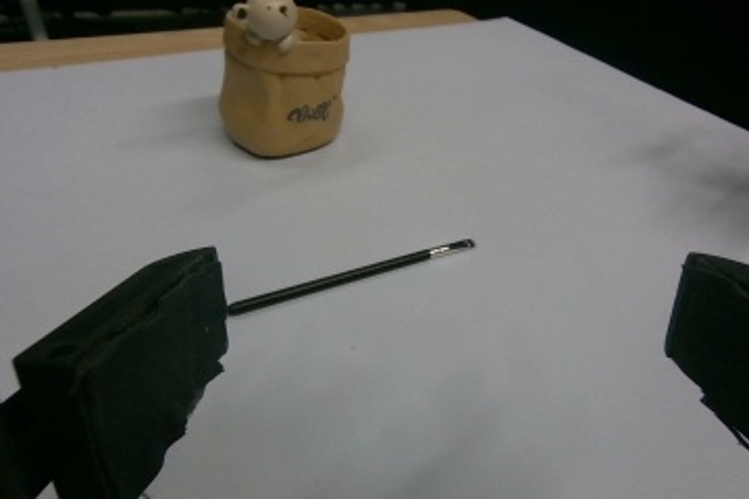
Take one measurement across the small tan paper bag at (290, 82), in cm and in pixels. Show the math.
Real span ≈ 7.3 cm
Opposite edges: (225, 77), (341, 86)
Span in the image = sqrt((341 - 225)^2 + (86 - 77)^2) = 116 px
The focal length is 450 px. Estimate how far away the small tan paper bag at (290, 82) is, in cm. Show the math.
Distance = focal length * real span / span in the image = 450 * 7.3 / 116 = 28.3 cm
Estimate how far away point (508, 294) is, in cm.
25.9
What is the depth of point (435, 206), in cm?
30.5
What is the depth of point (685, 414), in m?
0.222
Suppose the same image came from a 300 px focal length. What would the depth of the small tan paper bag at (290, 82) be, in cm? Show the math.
Distance = focal length * real span / span in the image = 300 * 7.3 / 116 = 18.9 cm
